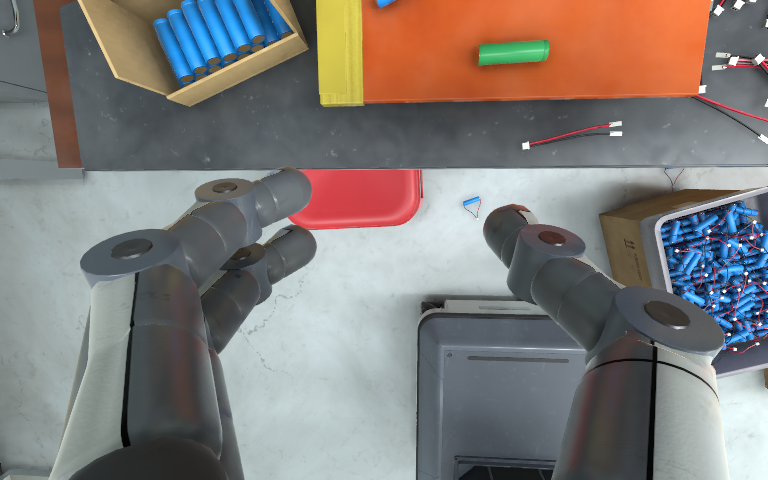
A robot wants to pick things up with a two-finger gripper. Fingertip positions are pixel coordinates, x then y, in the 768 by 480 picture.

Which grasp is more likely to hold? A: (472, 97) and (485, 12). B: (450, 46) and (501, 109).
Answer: A

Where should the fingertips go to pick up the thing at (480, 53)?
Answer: [[508, 80], [510, 30]]

